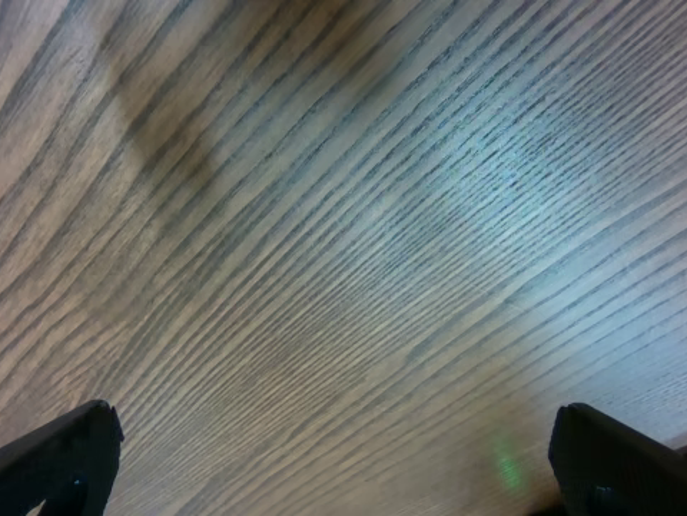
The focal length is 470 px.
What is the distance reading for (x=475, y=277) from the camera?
0.563 feet

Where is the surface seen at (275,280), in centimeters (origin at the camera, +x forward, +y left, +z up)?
(16.6, 2.4, -0.8)

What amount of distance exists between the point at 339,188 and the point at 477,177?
4.3 cm

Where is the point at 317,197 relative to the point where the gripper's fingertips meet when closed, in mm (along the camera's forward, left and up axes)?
(50, 6, 53)

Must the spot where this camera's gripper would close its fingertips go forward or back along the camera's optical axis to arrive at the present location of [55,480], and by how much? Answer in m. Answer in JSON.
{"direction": "back", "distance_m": 0.021}

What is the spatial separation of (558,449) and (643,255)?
0.354ft

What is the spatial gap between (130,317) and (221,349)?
3.7 centimetres

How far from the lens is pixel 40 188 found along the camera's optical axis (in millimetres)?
137

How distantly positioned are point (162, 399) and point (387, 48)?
0.18 meters

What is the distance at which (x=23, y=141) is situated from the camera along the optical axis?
127 mm

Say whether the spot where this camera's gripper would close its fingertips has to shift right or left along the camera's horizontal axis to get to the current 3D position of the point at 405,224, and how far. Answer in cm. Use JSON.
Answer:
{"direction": "right", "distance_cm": 2.2}

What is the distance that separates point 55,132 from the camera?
0.13 m

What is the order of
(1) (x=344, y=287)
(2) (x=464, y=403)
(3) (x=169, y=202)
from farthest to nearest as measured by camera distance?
(2) (x=464, y=403)
(1) (x=344, y=287)
(3) (x=169, y=202)

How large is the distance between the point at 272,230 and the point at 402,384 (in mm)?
103

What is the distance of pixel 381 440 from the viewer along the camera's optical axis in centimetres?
24.4

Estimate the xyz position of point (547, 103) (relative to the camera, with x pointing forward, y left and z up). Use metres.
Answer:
(0.130, -0.057, 0.043)

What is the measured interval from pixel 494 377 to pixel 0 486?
0.19 meters

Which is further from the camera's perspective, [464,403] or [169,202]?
[464,403]

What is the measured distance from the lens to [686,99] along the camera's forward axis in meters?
0.13

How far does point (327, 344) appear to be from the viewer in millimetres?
191

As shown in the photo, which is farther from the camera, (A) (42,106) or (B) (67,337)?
(B) (67,337)

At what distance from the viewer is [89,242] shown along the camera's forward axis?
15.1 centimetres

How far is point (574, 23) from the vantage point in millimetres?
117

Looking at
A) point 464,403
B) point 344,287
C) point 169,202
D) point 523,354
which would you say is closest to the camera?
point 169,202

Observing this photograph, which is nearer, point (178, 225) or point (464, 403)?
point (178, 225)

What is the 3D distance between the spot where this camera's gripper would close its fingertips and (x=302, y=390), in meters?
0.12

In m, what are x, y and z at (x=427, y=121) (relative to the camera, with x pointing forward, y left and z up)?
(0.131, -0.024, 0.039)
